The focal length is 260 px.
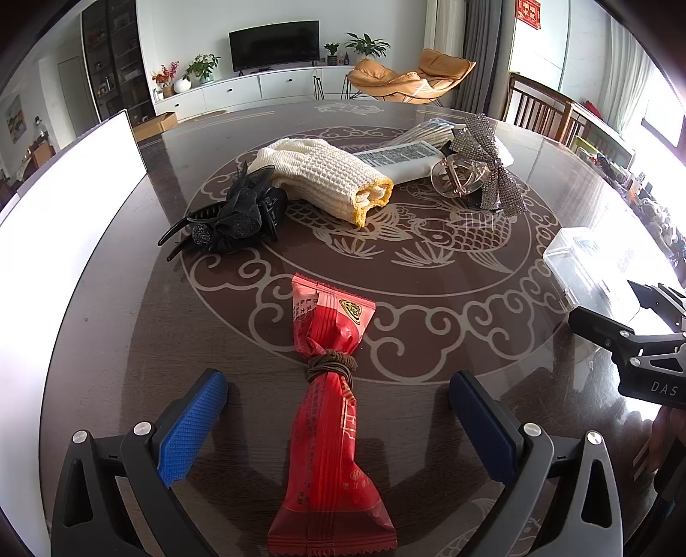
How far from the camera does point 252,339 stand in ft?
0.414

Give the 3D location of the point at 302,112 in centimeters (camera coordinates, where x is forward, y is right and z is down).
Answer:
(35.1, -5.5, -30.0)

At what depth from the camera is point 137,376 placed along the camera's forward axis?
4.37 inches

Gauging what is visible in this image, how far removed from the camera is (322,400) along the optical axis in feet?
0.266

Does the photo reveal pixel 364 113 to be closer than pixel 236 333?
No

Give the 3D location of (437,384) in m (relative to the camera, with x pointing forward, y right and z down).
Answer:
(0.112, 0.047, 0.041)

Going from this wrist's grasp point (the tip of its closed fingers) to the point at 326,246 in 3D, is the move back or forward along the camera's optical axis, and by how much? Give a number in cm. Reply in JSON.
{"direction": "forward", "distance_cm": 3.3}

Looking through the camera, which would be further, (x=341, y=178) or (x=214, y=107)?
(x=214, y=107)

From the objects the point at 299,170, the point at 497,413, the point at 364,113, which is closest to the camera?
the point at 497,413

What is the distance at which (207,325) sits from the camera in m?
0.130

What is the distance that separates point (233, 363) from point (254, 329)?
0.83 inches

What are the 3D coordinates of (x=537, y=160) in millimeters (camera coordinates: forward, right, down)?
(298, 334, -226)

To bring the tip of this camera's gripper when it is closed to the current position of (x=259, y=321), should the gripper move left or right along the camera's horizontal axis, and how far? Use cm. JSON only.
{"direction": "left", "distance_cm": 3.9}

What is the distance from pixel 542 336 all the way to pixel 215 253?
216 mm

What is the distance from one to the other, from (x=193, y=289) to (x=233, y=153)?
20.3 cm

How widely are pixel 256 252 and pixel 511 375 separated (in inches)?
6.54

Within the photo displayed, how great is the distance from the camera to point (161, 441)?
5.8cm

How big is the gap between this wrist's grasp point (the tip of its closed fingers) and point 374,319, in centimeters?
3.1

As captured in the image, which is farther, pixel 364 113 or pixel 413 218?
pixel 364 113

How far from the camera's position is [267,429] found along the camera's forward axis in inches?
3.99

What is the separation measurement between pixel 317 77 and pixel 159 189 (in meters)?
2.492

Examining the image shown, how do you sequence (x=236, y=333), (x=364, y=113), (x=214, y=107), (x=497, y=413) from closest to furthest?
1. (x=497, y=413)
2. (x=236, y=333)
3. (x=364, y=113)
4. (x=214, y=107)

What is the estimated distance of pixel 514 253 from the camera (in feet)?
0.535

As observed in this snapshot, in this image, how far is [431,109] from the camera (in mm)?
402

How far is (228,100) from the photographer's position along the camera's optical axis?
1923 millimetres

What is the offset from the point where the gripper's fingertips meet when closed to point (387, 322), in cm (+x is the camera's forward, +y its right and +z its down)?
(0.1, 2.7, -2.2)

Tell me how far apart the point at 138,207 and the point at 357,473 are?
0.297 m
